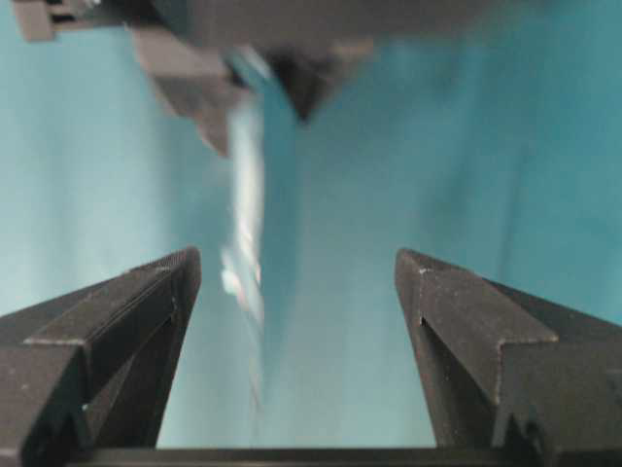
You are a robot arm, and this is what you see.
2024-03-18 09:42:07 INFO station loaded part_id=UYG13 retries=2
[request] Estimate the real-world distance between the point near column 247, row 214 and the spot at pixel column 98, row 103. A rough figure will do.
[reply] 9 centimeters
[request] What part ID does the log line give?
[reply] UYG13
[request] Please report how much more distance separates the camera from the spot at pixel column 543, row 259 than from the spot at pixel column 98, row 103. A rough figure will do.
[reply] 8 centimeters
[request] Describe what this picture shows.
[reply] Two dark gripper fingers reach in from the bottom corners over a blue-green surface, with a blurry pale, narrow streak between them and blurry dark grey and brownish shapes along the top.
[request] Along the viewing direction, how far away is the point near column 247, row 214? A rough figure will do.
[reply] 34 centimeters
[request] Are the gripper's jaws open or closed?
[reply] They are open.
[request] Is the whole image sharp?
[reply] No, the gripper fingers are fairly sharp but the rest is quite blurry.
